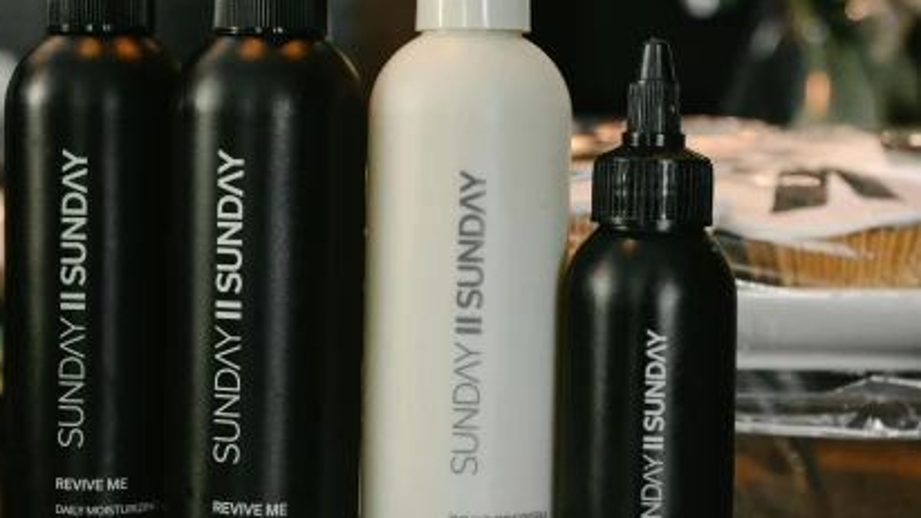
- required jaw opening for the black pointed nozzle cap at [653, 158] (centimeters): 2.6
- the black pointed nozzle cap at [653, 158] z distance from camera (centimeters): 59.8
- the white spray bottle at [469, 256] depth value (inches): 24.2
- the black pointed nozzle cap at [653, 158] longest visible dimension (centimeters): 4.6
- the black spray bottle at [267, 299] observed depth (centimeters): 61.6
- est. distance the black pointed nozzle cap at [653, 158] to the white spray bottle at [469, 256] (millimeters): 52
